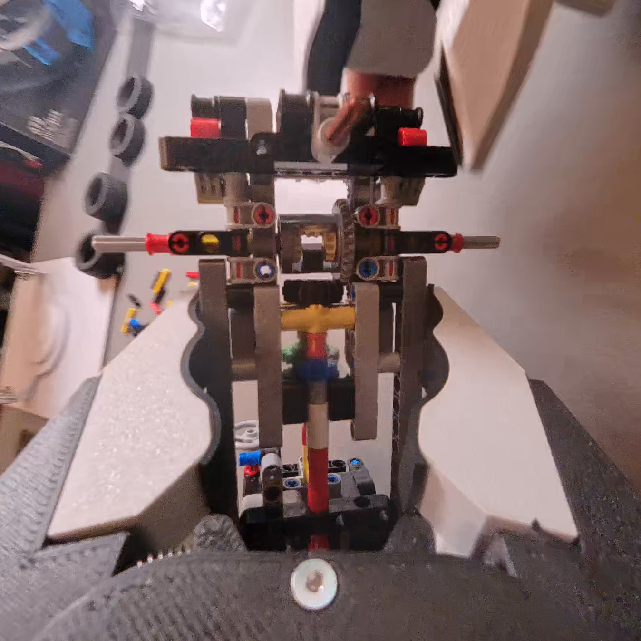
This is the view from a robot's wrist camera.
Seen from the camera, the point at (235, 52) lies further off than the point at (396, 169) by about 19.8cm.
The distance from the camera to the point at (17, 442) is 42.1cm.
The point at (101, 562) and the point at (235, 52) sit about 36.5cm from each other.
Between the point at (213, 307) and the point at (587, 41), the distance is 20.6cm.
